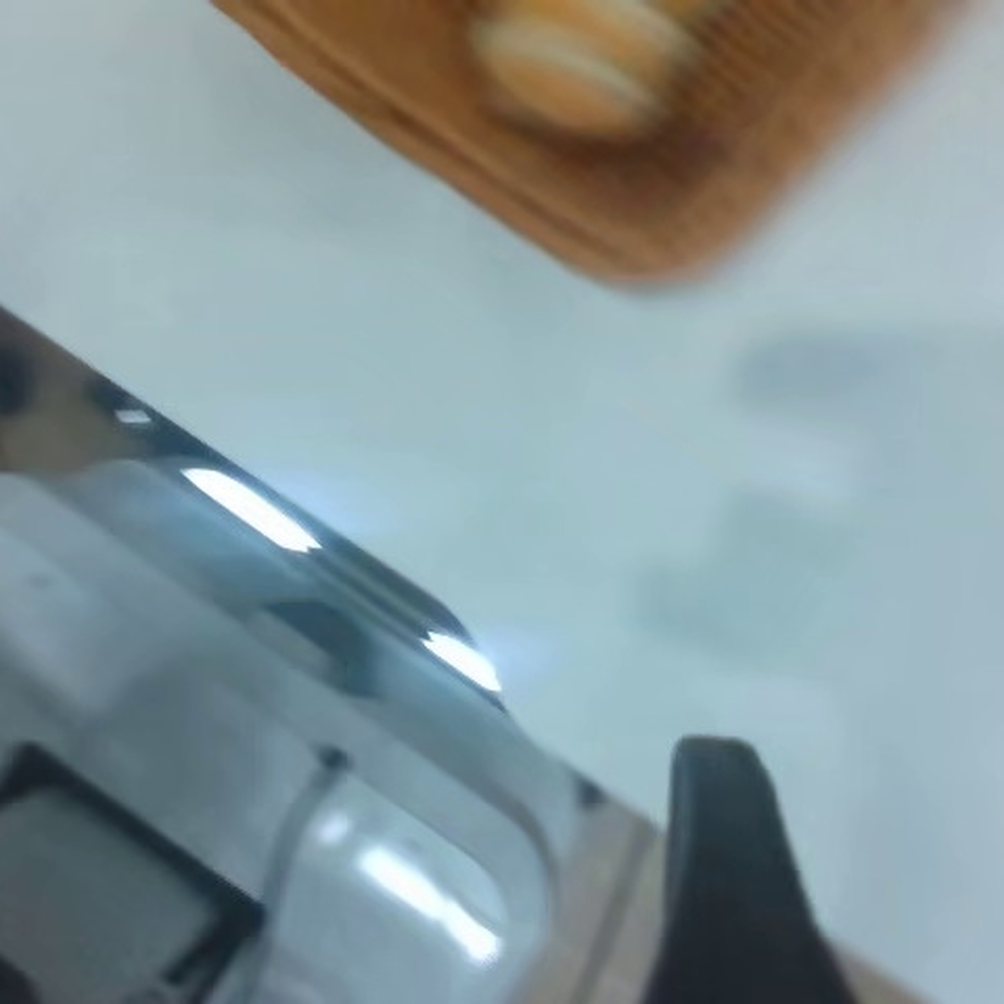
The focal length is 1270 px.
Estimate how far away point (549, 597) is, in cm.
44.8
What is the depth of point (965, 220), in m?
0.409
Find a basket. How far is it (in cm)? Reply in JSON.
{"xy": [651, 229], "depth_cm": 37.6}
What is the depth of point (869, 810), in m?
0.436
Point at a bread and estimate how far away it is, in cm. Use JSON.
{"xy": [582, 57], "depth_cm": 37.5}
